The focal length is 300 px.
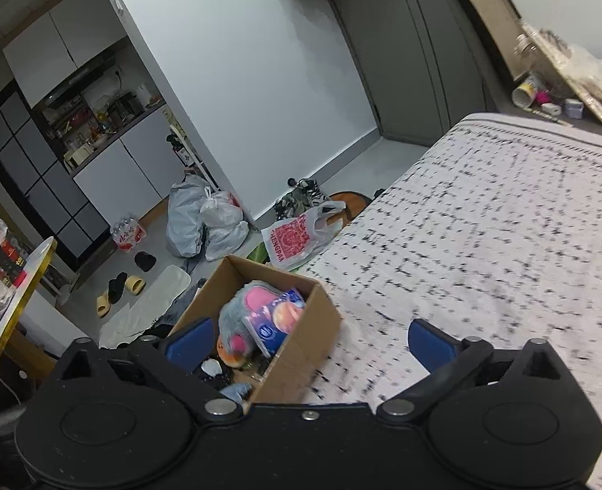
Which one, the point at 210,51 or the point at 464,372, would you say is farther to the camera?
the point at 210,51

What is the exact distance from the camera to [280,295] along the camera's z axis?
37.6cm

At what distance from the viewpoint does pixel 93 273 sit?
2.171 meters

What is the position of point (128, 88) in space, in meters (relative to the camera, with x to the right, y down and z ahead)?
(-1.551, -1.397, 2.115)

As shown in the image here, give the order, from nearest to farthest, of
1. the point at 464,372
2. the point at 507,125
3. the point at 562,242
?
the point at 464,372, the point at 562,242, the point at 507,125

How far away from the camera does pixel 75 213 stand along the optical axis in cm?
229.7

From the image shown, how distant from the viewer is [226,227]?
1.406 m

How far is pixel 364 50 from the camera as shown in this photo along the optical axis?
1.314 metres

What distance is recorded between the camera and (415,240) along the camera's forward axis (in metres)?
0.420

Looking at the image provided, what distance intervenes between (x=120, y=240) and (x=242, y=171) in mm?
1357

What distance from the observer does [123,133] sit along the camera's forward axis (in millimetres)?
1937

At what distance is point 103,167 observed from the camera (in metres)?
1.931

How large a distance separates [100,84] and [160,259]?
182.0 cm

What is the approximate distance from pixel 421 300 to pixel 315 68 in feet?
4.473

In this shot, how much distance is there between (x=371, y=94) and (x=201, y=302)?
156.0cm

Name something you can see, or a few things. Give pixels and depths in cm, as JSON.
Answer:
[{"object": "bed", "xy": [504, 244], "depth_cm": 33.6}, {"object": "plush", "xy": [241, 309], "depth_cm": 34.0}, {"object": "tissue pack", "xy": [277, 319], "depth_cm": 32.7}, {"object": "box", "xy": [314, 345], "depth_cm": 32.4}]

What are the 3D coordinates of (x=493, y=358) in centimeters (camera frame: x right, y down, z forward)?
(5.9, 3.5, 7.4)
